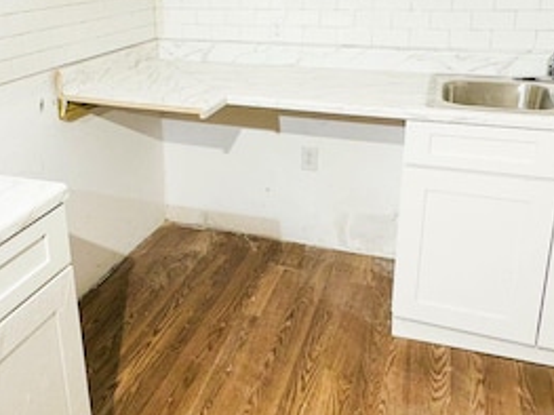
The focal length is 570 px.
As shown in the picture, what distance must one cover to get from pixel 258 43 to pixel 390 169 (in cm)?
85

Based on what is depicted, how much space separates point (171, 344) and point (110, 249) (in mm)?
632

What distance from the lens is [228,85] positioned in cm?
227

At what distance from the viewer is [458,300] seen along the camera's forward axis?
2.25m

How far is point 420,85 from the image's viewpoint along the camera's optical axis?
92.1 inches

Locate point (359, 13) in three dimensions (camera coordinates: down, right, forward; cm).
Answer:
(-88, 35, 251)

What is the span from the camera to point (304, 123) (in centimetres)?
276

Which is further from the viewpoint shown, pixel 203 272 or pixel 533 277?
pixel 203 272

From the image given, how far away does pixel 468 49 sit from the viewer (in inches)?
96.7

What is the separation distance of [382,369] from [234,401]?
1.82 ft

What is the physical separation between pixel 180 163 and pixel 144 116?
1.25 ft

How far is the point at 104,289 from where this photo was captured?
2.56 metres

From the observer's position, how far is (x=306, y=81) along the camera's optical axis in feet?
7.83

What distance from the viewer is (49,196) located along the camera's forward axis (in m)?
1.22

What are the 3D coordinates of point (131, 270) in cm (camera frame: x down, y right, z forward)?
(29, -72, 272)

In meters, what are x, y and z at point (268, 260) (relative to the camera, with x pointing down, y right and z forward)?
(0.23, -0.07, 2.87)

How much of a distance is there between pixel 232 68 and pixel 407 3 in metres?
0.81

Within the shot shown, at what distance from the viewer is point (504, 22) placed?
2.39 metres

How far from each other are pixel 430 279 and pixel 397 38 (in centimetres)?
102
